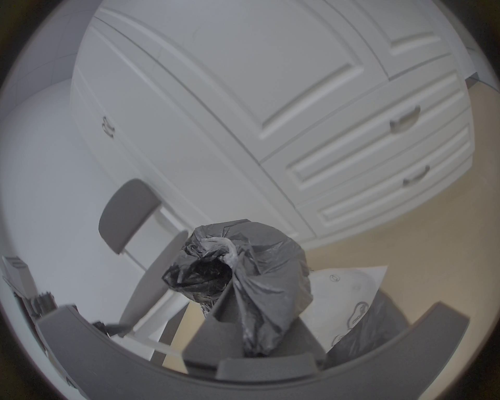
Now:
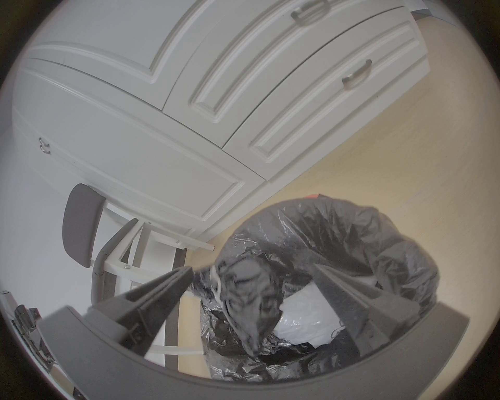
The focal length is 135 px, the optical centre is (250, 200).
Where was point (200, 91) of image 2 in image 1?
[299, 161]
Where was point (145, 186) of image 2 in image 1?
[209, 208]
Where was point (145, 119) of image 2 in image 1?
[240, 162]
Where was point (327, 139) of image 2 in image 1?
[375, 219]
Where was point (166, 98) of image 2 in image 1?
[268, 155]
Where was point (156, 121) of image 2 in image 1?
[250, 168]
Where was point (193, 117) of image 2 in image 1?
[284, 178]
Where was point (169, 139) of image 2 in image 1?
[254, 185]
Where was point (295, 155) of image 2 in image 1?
[347, 225]
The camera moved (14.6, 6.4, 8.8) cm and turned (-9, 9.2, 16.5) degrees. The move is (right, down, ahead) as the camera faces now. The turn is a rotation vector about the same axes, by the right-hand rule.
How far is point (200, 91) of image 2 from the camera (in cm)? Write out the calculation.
In image 1: (299, 161)
Lens distortion: too large to triangulate
Depth by eye ≈ 23.8 cm
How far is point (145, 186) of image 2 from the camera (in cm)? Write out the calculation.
In image 1: (209, 208)
Lens distortion: too large to triangulate
Depth by eye ≈ 42.5 cm
